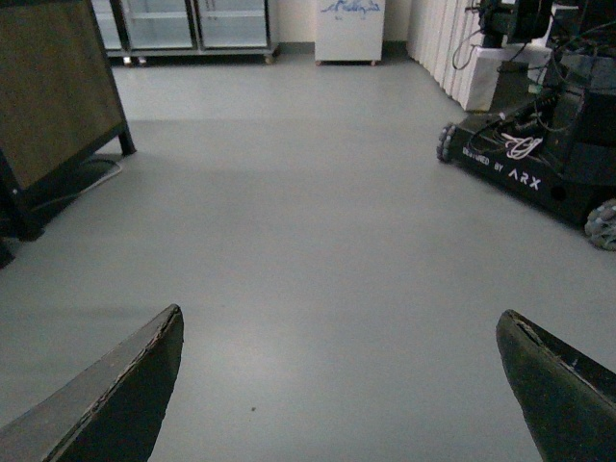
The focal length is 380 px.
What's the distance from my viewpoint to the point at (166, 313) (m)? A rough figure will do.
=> Around 0.09 m
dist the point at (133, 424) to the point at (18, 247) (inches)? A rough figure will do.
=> Around 47 in
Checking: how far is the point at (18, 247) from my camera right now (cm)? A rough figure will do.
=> Around 101 cm
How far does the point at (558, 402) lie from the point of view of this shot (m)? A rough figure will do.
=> Around 0.08 m
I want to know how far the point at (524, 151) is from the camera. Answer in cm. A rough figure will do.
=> Around 104 cm
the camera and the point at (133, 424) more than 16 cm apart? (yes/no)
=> No
